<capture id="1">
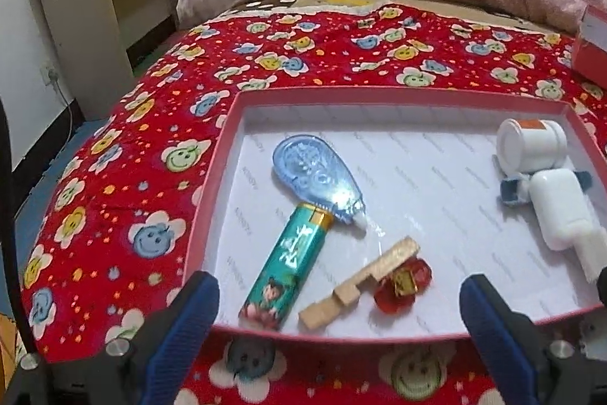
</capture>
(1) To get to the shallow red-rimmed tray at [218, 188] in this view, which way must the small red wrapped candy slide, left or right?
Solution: left
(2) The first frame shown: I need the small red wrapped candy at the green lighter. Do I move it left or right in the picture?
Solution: left
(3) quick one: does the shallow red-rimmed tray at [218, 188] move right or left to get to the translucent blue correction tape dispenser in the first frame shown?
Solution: right
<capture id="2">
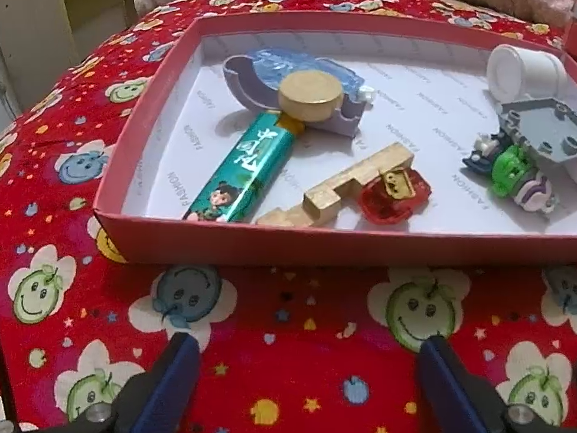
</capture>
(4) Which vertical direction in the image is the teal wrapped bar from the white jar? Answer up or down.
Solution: down
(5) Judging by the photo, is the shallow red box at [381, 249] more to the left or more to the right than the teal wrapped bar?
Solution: right
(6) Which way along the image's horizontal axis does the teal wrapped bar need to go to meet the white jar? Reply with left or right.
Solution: right
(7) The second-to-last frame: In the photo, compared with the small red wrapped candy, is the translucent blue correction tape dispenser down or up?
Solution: up
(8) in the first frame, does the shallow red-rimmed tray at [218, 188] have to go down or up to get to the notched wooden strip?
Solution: down
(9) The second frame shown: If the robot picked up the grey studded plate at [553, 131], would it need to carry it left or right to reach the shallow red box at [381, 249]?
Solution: left
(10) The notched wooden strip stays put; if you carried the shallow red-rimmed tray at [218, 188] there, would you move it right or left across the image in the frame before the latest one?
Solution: right
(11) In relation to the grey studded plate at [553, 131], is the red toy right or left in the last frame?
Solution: left
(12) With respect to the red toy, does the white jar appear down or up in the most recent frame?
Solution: up
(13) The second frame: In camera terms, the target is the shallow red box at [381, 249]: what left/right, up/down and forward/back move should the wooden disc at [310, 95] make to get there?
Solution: 0.023 m to the right; 0.070 m down; 0.039 m back
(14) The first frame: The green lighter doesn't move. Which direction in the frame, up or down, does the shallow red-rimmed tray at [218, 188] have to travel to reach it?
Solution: down
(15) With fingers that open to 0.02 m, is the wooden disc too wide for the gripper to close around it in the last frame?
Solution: yes
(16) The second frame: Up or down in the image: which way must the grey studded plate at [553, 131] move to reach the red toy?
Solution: down
